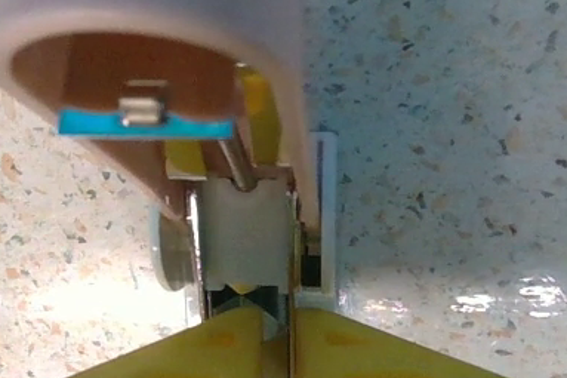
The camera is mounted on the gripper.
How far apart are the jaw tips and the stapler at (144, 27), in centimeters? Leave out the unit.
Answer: 6.5
